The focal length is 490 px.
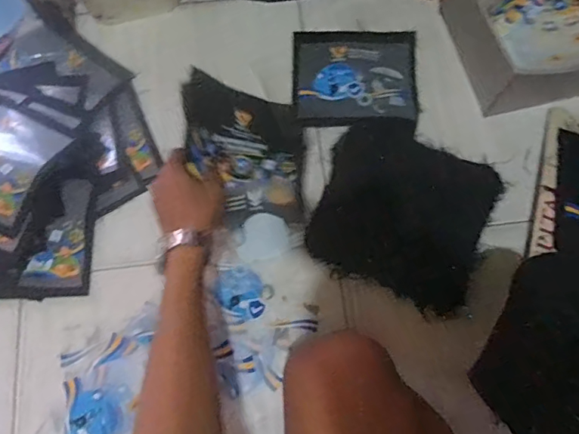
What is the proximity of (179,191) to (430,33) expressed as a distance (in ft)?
1.38

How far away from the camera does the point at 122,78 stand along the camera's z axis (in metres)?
0.68

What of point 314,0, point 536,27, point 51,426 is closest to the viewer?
point 51,426

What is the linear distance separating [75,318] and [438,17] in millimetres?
623

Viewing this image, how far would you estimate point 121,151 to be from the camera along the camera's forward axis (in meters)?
0.64

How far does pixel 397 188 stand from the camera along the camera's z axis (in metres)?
0.61

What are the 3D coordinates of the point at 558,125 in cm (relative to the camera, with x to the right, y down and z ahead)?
(34.9, -11.9, 64.1)

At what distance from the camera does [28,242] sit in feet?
1.94

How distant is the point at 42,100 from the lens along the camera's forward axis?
0.65 m

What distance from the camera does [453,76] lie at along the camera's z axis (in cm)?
67.4

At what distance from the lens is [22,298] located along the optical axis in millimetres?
590

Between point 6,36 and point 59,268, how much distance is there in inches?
14.33

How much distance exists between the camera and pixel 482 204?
23.74 inches

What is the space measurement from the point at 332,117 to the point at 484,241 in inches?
9.66

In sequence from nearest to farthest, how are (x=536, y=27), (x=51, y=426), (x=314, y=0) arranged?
(x=51, y=426) < (x=536, y=27) < (x=314, y=0)

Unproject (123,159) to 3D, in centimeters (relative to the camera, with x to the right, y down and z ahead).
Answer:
(-21.7, -7.5, 63.8)

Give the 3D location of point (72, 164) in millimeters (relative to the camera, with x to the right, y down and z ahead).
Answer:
(-274, -67, 618)

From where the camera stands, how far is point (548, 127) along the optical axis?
2.112 ft

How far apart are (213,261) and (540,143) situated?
44.5 cm

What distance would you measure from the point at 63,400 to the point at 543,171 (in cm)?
63.2

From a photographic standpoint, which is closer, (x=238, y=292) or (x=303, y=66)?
(x=238, y=292)

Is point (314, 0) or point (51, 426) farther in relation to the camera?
point (314, 0)

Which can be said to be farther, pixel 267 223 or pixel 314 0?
pixel 314 0
